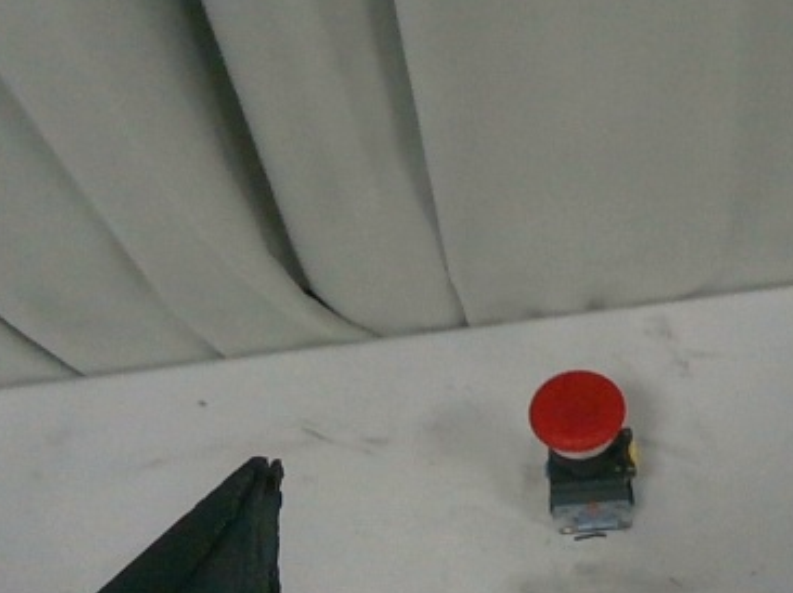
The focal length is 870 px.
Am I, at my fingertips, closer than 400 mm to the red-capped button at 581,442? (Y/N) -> Y.
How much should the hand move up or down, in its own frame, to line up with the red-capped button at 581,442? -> 154 mm down.
